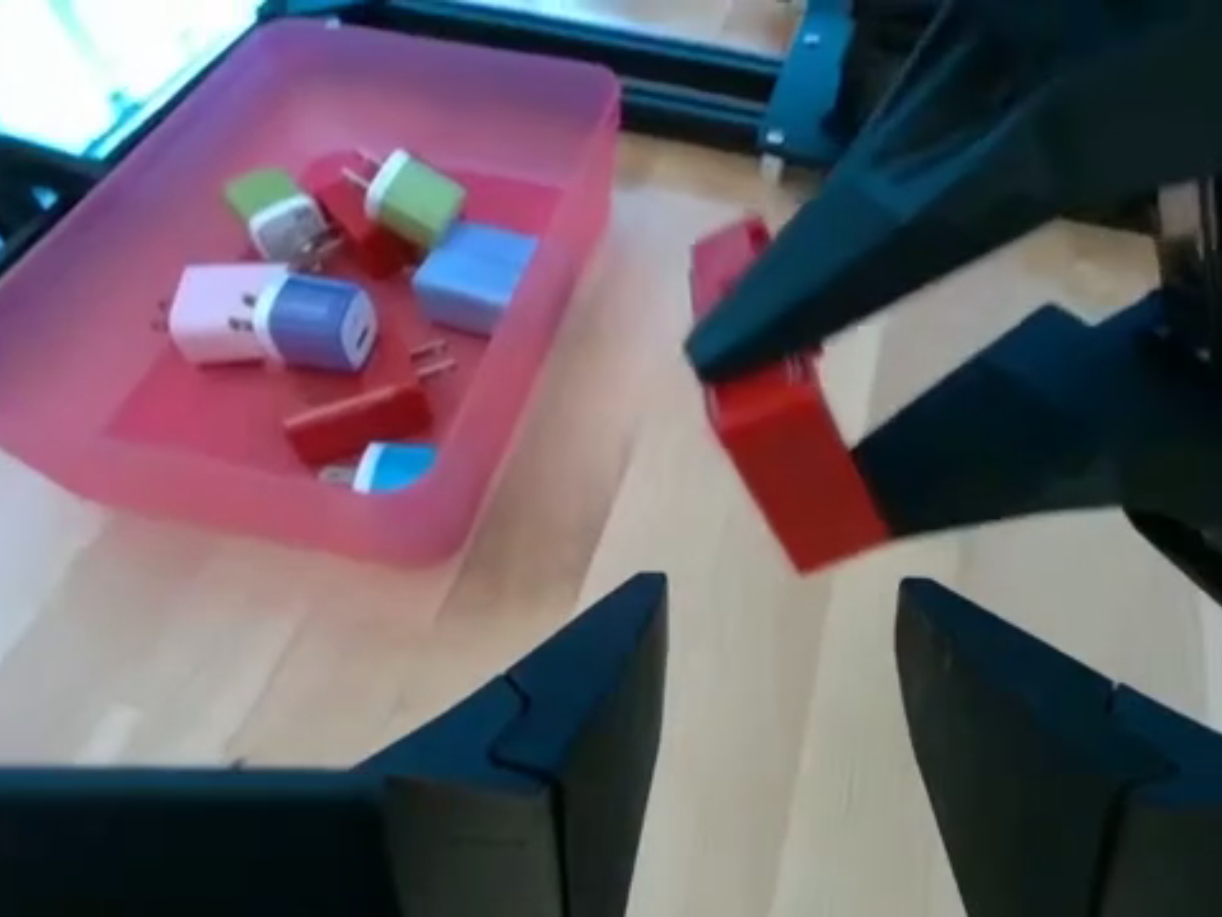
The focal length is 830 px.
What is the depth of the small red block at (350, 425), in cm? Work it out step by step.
Physical span: about 5.4 cm
Endpoints: (294, 445), (427, 399)
Span in pixels = sqrt((427 - 294)^2 + (445 - 399)^2) = 141 px
Distance = focal length * physical span / span in pixels = 830 * 5.4 / 141 = 31.8 cm
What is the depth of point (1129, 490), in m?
0.136
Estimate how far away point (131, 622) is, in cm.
29.9
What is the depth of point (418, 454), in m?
0.311
